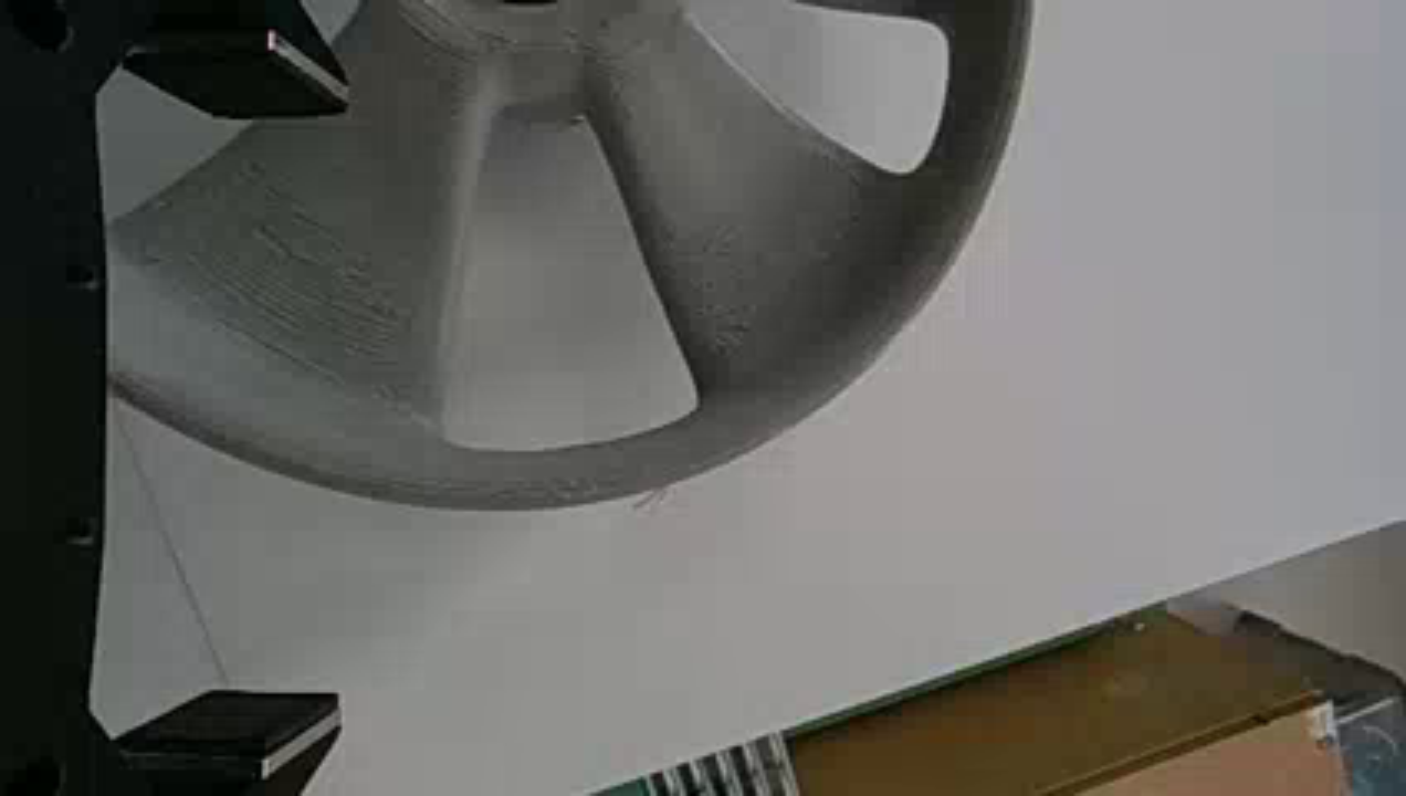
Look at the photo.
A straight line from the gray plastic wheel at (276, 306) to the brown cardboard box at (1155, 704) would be 1.354 m long.
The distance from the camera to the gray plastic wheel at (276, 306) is 0.178 m.
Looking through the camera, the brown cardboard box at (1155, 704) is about 1.128 m away.
